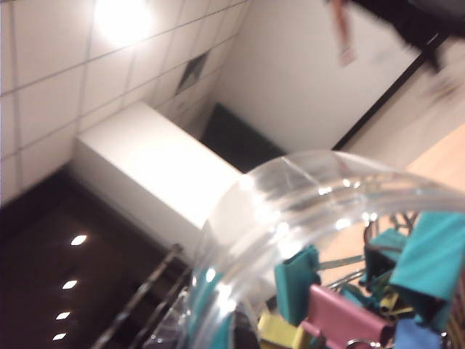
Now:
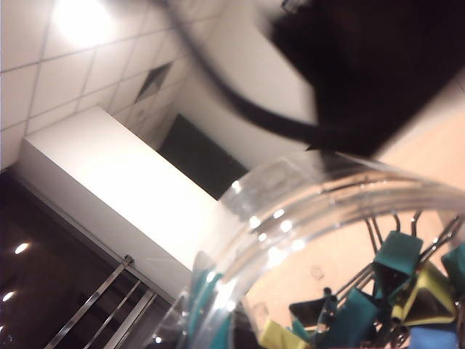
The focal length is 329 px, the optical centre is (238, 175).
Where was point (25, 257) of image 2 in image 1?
[83, 248]
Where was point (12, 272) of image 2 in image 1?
[73, 262]
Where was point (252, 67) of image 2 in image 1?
[290, 49]
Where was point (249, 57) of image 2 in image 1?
[286, 38]
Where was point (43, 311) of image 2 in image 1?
[103, 298]
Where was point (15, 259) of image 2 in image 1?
[74, 250]
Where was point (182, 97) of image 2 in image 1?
[219, 86]
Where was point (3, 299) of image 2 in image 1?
[63, 287]
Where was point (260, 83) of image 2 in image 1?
[299, 66]
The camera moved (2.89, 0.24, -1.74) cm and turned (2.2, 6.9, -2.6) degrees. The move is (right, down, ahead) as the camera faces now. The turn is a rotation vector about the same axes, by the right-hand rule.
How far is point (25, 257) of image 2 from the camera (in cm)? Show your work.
Match in image 1: (83, 248)
Lens distortion: small
With the camera's turn undone = (83, 248) rotated by (-2.2, -6.9, 2.6) degrees = (26, 258)
Parallax in x = 26 - 25 = 1 px, too small to triangulate
Estimated depth ≈ 273.5 cm
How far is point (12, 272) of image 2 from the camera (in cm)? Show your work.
Match in image 1: (73, 262)
Lens distortion: small
With the camera's turn undone = (73, 262) rotated by (-2.2, -6.9, 2.6) degrees = (13, 273)
Parallax in x = 13 - 12 = 1 px, too small to triangulate
Estimated depth ≈ 264.2 cm
